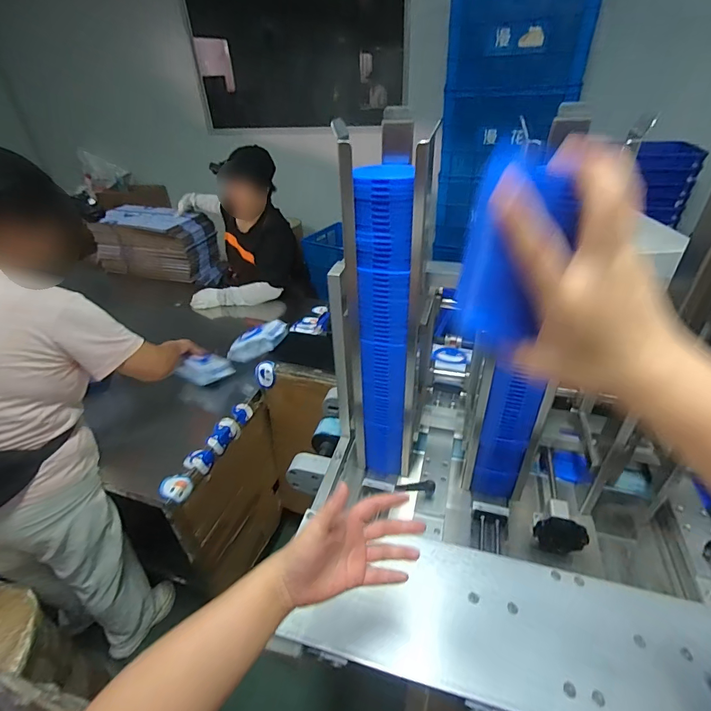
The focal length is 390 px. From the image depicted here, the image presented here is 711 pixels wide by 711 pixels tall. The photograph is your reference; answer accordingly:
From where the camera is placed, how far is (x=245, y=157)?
149.6cm

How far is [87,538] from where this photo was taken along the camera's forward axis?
95.0 centimetres

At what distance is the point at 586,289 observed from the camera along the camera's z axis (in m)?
0.24

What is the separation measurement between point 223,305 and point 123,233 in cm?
76.6

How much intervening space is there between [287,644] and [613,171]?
593 millimetres

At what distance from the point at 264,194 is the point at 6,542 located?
1387 millimetres

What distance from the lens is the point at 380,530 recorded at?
43.6cm

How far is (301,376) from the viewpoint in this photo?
3.846 ft

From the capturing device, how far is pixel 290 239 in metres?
1.75

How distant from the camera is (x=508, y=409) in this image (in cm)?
59.5

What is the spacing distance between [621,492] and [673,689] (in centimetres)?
37.0

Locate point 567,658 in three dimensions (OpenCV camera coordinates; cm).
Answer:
(25.4, 36.4, 47.4)

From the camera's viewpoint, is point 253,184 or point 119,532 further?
point 253,184

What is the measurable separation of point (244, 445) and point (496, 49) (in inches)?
97.54

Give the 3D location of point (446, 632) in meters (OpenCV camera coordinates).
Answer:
(0.116, 0.355, 0.506)

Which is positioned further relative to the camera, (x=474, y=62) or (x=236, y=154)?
(x=474, y=62)

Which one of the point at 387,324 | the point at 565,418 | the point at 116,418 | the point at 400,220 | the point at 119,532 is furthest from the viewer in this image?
the point at 116,418

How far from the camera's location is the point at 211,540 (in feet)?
3.68

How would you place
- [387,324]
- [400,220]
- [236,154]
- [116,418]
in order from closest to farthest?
[400,220]
[387,324]
[116,418]
[236,154]

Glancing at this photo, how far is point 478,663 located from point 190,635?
1.133 ft

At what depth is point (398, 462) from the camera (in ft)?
2.38

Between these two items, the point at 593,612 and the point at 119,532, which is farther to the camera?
the point at 119,532

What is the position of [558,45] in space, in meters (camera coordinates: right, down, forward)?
(1.057, -1.618, 2.059)
